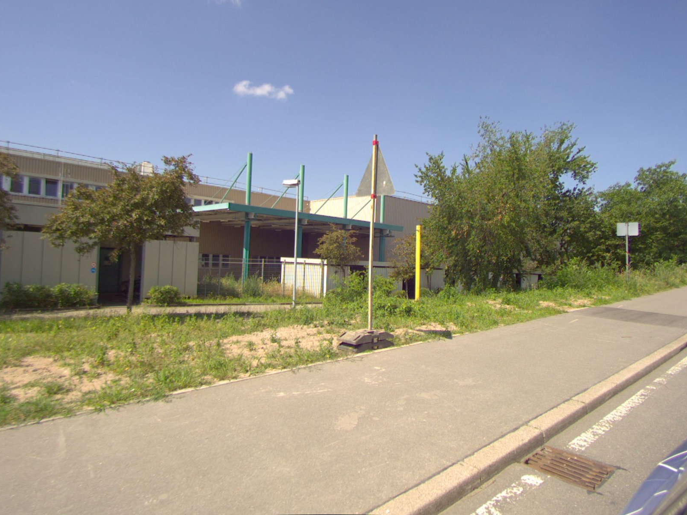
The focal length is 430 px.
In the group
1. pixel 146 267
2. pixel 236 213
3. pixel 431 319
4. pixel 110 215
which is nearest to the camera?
pixel 431 319

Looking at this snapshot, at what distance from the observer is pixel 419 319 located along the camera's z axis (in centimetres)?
808

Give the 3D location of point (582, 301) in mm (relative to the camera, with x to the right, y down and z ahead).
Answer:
(6510, 1157, 11879)

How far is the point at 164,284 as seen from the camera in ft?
60.4

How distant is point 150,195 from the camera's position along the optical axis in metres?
11.9

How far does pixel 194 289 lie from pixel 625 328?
16.4 m

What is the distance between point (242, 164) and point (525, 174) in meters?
18.7

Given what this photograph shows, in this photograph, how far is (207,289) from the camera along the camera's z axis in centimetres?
2087

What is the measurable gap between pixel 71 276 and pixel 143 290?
271 centimetres

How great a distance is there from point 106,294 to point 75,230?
912 centimetres

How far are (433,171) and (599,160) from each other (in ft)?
26.2

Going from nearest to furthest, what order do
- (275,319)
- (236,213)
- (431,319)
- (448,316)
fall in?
(431,319) < (448,316) < (275,319) < (236,213)

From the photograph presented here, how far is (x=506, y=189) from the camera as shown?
15.0m

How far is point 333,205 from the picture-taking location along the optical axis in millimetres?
45668

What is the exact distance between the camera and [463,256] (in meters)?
16.9

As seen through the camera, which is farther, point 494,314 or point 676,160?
point 676,160

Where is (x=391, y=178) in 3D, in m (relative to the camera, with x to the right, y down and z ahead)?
(0.67, -1.08, 6.05)

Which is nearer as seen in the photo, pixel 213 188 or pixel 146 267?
pixel 146 267

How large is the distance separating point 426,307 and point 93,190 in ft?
34.7

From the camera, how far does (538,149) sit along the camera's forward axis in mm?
17162

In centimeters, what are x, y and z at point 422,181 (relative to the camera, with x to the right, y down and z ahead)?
(312, -289, 1696)

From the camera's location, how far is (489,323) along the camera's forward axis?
805 cm

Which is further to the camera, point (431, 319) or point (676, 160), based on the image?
point (676, 160)
